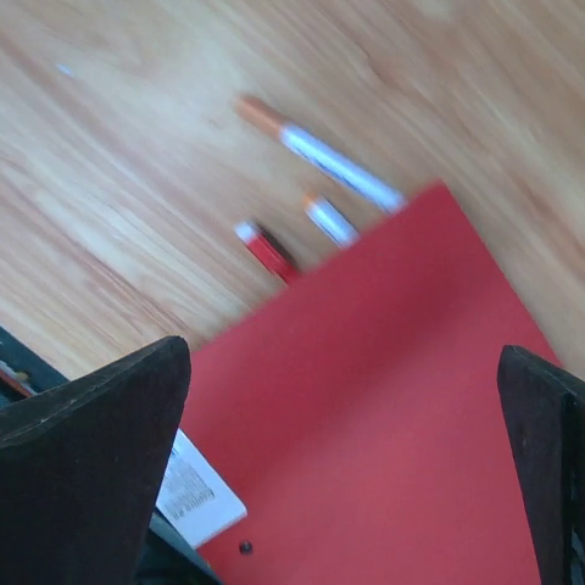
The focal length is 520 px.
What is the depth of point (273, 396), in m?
0.290
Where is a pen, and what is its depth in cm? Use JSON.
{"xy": [257, 112], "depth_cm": 27.9}
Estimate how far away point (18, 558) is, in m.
0.077
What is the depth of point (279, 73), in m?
0.280
